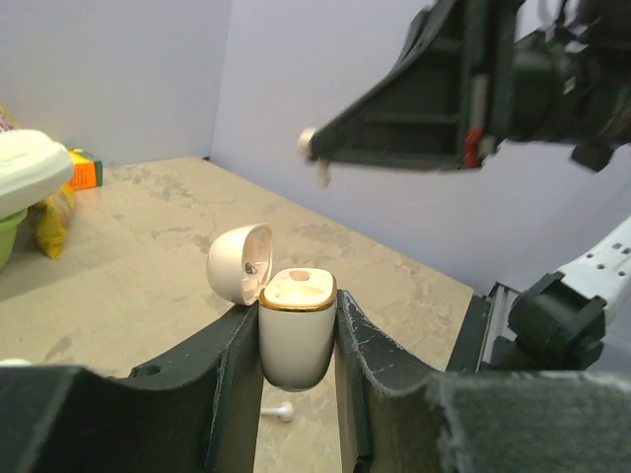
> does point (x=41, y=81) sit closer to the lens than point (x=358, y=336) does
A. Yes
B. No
B. No
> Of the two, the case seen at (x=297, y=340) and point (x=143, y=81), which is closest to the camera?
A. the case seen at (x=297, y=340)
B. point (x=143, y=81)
A. the case seen at (x=297, y=340)
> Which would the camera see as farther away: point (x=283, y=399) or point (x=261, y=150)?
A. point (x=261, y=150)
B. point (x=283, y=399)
A. point (x=261, y=150)
